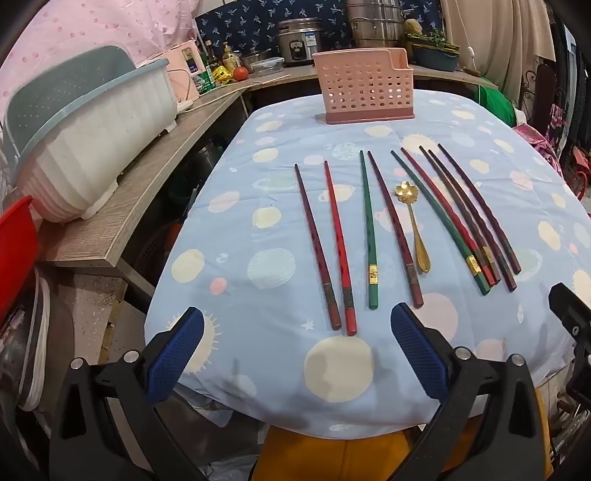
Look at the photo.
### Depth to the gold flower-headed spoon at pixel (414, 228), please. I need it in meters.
Maybe 0.211 m.

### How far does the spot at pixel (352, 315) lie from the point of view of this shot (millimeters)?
Estimated at 168 mm.

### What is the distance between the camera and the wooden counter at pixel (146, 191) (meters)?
Roughly 0.258 m.

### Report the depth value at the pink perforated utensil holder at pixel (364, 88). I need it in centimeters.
About 33.9 cm.

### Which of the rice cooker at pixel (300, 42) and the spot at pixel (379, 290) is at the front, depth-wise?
The nearer one is the spot at pixel (379, 290).

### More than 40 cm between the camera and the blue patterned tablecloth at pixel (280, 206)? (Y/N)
N

